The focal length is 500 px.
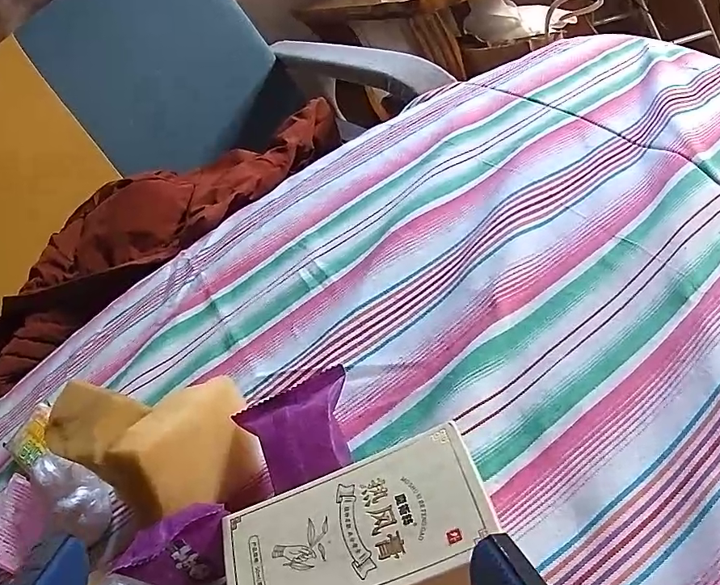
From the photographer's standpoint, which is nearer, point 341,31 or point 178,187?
point 178,187

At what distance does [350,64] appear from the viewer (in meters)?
0.676

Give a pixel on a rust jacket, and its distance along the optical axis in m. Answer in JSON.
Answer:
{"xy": [119, 241], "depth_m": 0.512}

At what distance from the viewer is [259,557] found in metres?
0.151

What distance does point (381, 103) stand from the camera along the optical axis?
1.312 metres

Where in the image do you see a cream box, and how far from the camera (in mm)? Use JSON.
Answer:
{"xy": [353, 540], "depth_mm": 145}

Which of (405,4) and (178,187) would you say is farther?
(405,4)

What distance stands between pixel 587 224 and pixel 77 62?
2.890 feet

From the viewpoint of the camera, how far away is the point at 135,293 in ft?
1.368

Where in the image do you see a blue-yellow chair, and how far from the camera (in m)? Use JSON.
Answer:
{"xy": [86, 79], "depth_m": 0.760}

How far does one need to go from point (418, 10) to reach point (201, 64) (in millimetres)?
399

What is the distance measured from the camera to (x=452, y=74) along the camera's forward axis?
864 mm

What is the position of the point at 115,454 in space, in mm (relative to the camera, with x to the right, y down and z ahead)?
(-107, 69, 191)

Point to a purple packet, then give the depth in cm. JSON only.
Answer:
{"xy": [301, 431], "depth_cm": 20.7}

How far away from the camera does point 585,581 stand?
14.8 centimetres

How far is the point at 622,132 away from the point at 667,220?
0.112 meters

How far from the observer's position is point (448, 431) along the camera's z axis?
16.3cm

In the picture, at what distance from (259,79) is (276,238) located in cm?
63.0

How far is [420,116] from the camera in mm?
452

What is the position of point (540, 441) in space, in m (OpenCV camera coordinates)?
(0.079, 0.060, 0.198)

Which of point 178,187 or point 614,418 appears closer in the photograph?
point 614,418
